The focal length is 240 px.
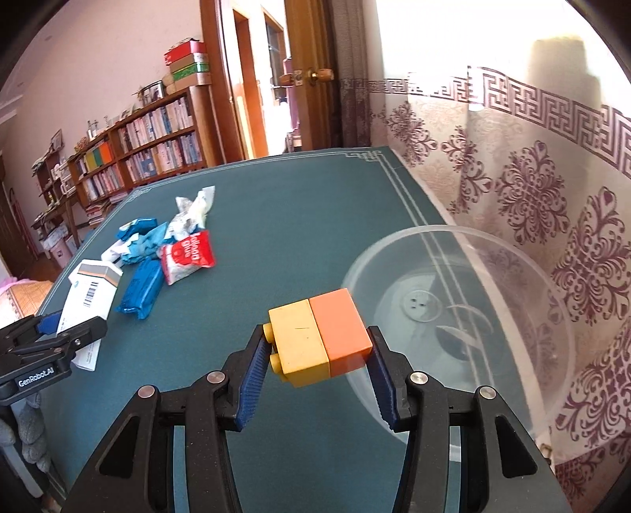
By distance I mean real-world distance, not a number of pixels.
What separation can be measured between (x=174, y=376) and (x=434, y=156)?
0.519m

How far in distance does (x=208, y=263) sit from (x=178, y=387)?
14.4 cm

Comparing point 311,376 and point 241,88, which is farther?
point 241,88

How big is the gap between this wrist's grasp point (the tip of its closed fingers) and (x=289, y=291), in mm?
116

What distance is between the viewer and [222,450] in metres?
0.047

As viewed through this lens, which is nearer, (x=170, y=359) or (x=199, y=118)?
(x=170, y=359)

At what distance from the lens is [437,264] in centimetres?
23.9

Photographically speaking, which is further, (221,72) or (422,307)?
(221,72)

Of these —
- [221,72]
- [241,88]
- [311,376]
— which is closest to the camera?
[311,376]

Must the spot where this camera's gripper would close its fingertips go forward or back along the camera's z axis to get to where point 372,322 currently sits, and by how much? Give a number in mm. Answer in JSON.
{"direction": "forward", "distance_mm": 73}

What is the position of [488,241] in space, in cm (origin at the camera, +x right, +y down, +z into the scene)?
(19.0, -2.8, 21.8)

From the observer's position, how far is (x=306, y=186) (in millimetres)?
406

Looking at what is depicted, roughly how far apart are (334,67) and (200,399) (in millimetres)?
1187

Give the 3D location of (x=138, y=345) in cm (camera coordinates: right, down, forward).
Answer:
(-19.3, 8.5, 20.2)

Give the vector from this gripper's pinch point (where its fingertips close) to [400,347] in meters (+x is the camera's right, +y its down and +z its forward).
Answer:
(0.067, 0.028, 0.052)

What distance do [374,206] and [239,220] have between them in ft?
0.658

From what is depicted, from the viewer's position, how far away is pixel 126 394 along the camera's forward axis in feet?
0.521

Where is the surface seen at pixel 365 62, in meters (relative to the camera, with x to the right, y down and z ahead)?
(0.196, -0.811, 0.695)

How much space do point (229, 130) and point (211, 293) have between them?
1.512m

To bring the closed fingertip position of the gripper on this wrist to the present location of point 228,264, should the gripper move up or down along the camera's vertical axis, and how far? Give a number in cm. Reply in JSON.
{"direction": "up", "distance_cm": 4.1}

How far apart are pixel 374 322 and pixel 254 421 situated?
0.127 m

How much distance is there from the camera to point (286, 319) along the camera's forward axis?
105 mm

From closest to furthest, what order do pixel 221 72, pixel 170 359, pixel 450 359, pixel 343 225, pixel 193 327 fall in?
pixel 450 359, pixel 170 359, pixel 193 327, pixel 343 225, pixel 221 72

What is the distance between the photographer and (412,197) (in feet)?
1.148

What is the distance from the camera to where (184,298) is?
0.811 feet

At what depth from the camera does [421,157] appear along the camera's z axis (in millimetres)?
412

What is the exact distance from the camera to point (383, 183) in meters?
0.394
